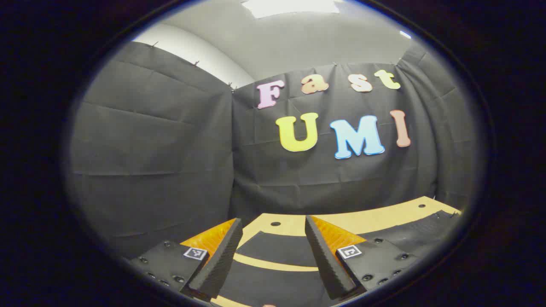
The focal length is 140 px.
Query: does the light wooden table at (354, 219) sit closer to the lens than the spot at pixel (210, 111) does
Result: yes
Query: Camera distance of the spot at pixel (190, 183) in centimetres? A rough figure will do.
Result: It's roughly 90 centimeters from the lens.
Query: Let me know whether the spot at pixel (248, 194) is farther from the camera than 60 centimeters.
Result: yes
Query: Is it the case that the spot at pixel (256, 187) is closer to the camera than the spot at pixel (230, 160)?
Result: yes
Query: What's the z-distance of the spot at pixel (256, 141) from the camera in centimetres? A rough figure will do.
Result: Around 124 centimeters.
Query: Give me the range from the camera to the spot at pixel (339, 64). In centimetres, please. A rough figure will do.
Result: Roughly 90 centimeters.
